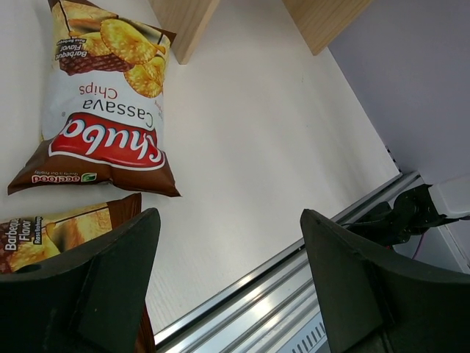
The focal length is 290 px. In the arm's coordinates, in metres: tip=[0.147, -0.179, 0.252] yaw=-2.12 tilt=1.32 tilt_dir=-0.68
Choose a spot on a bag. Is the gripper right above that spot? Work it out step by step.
Bag: pixel (101, 126)
Spot straight below the gripper: (137, 266)
Gap right in the image ≈ -0.073 m
Gap up in the image ≈ 0.135 m
Image right, in the arm's axes = (cos(yaw), sin(yaw)) = (cos(-2.12), sin(-2.12)) = (-0.522, -0.853)
Image up, in the arm's axes = (-sin(yaw), cos(yaw)) = (0.853, -0.522)
Move = gap right × image right + gap up × image up = -0.073 × (-0.522, -0.853) + 0.135 × (0.853, -0.522) = (0.153, -0.008) m
Goal = tip + move = (0.147, -0.179) + (0.153, -0.008) = (0.300, -0.187) m
Length of the move = √(0.153² + (-0.008)²) = 0.153 m
Lined up (within 0.02 m)? 0.153 ≥ 0.02, so no
